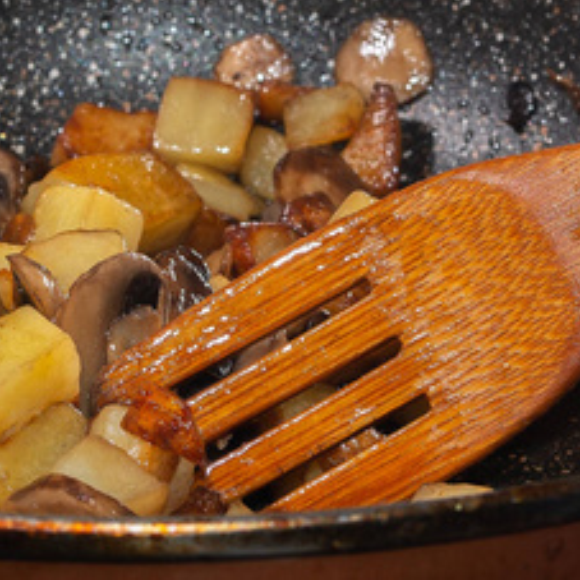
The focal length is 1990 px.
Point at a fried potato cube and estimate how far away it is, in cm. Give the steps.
Location: (139, 192)
Edges: (72, 159), (192, 221)
Apparent size = sqrt((192 - 72)^2 + (221 - 159)^2) = 135 px
Physical size ≈ 2.6 cm
Distance from the camera = focal length * physical size / apparent size = 1990 * 2.6 / 135 = 38.3 cm
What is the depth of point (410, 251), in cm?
33.4
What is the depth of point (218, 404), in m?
0.322
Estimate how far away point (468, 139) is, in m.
0.410
